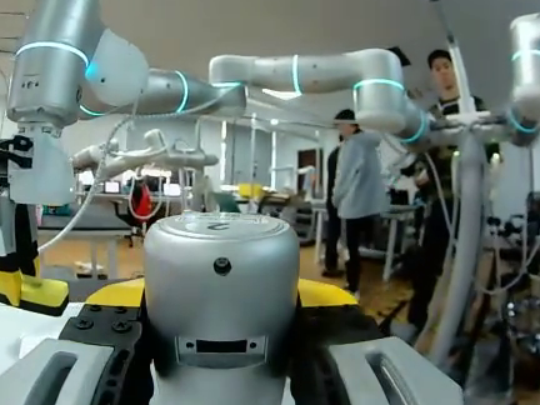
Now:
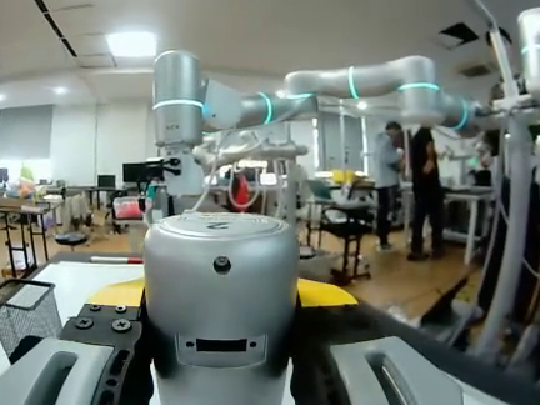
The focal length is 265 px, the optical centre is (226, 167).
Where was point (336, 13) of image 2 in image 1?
[267, 22]
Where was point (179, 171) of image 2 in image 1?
[29, 161]
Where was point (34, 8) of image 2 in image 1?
out of view
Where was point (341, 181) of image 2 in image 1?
[248, 196]
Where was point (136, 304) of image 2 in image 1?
on the gripper
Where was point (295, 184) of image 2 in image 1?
[201, 196]
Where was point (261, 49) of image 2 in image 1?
[181, 52]
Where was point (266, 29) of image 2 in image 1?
[190, 31]
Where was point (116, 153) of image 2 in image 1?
hidden
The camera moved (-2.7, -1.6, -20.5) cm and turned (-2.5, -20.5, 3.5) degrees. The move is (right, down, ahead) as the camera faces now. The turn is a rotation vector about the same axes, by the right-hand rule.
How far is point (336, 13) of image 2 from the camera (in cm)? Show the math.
Match in image 1: (267, 22)
Lens distortion: too large to triangulate
Depth ≈ 230.1 cm
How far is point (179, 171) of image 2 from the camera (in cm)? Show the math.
Match in image 1: (29, 161)
Lens distortion: too large to triangulate
Depth ≈ 46.7 cm
